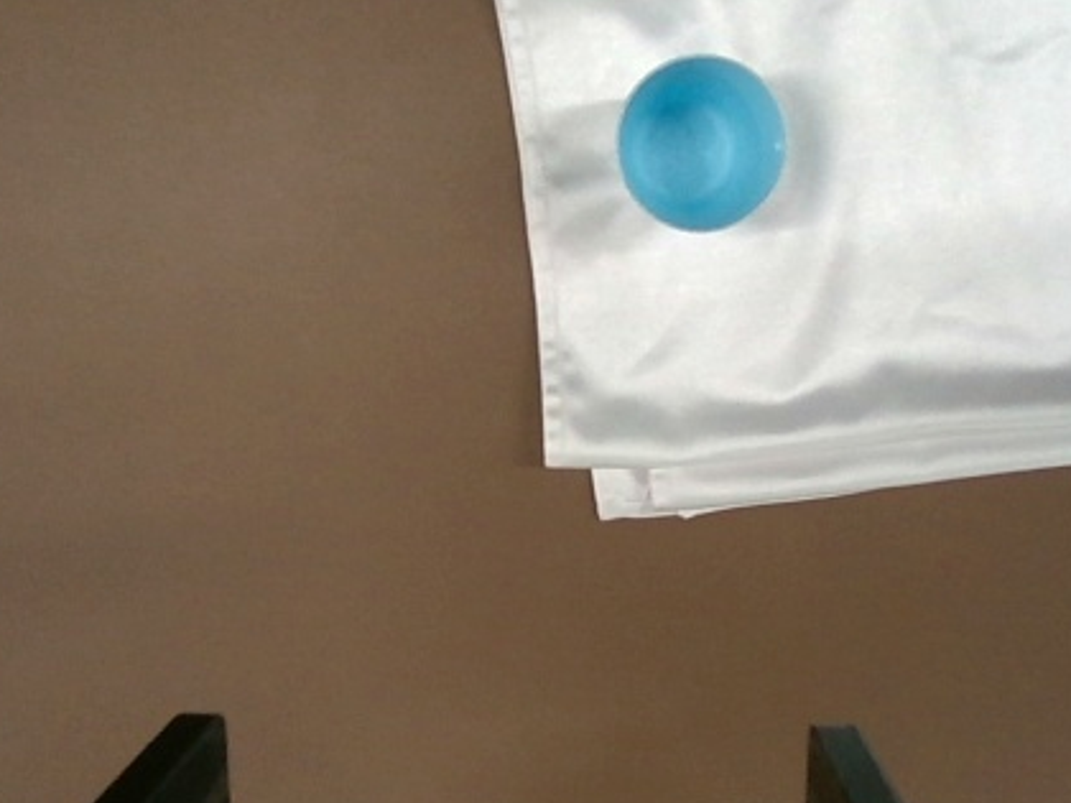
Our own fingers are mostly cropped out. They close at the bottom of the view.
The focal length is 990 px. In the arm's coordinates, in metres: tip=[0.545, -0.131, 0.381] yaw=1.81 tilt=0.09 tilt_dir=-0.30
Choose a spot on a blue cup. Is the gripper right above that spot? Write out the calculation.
Blue cup: pixel (702, 128)
Spot straight below the gripper: (596, 394)
Offset right in the image ~ 0.051 m
Offset up in the image ~ 0.131 m
Image right, in the arm's axes = (cos(yaw), sin(yaw)) = (cos(1.81), sin(1.81)) = (-0.237, 0.972)
Image up, in the arm's axes = (-sin(yaw), cos(yaw)) = (-0.972, -0.237)
Move = offset right * image right + offset up * image up = 0.051 * (-0.237, 0.972) + 0.131 * (-0.972, -0.237) = (-0.139, 0.019) m
Goal = tip + move = (0.545, -0.131) + (-0.139, 0.019) = (0.406, -0.112) m
Length of the move = sqrt((-0.139)**2 + 0.019**2) = 0.140 m
Lined up (within 0.02 m)? 0.140 >= 0.02, so no
